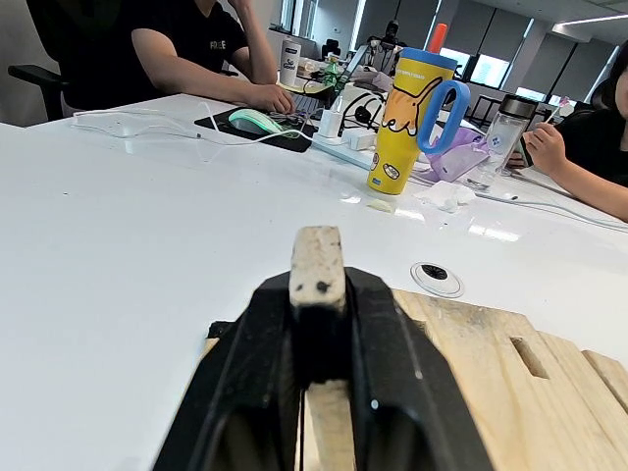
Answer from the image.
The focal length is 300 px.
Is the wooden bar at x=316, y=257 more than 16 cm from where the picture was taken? No
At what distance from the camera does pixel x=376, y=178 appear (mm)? 453 mm
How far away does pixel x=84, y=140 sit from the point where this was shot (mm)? 385 mm
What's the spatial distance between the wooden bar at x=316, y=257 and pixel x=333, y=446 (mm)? 53 mm
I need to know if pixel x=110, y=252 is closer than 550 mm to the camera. Yes
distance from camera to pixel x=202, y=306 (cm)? 21 cm
